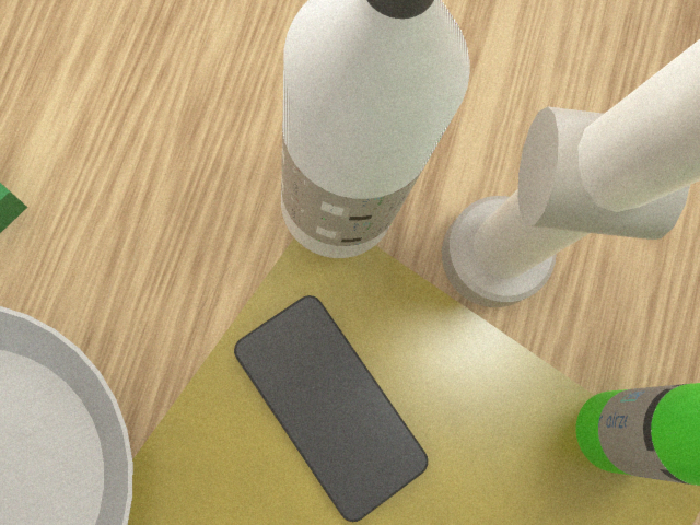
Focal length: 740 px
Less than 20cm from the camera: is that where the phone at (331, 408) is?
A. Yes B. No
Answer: B
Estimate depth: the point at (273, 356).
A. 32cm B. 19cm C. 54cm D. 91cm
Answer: C
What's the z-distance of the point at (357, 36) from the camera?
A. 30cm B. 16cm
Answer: A
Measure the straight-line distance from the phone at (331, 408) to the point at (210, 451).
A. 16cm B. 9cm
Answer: B
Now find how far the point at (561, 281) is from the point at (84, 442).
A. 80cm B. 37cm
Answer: B
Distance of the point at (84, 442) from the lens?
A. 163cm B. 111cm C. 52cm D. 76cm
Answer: C
